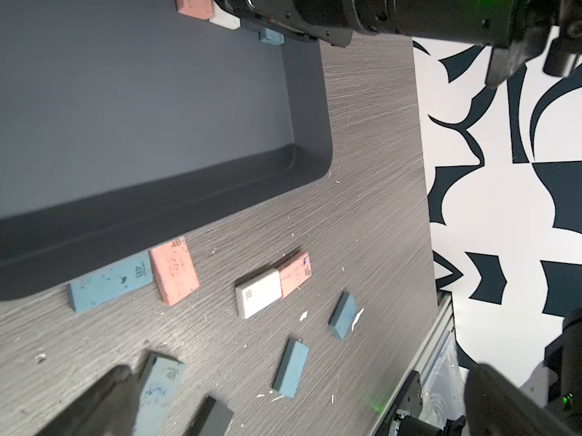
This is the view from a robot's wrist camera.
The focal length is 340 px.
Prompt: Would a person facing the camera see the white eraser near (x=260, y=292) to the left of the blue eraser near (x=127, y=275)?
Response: yes

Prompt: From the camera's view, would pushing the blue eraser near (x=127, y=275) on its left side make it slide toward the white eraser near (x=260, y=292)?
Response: yes

